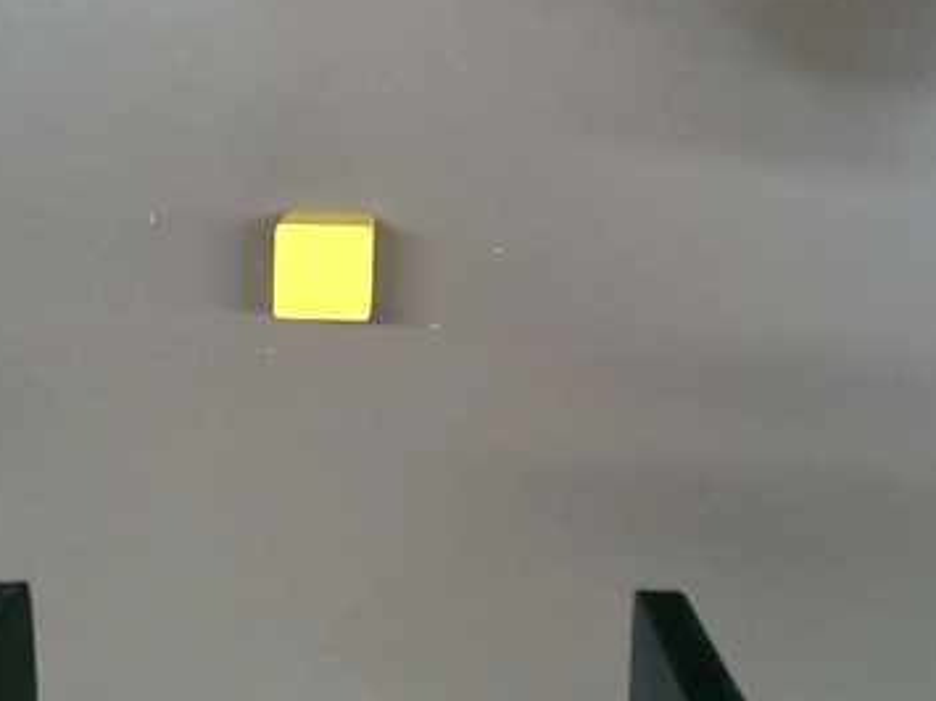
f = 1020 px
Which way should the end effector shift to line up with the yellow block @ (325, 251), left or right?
Left
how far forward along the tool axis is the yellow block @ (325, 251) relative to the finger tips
0.356 metres
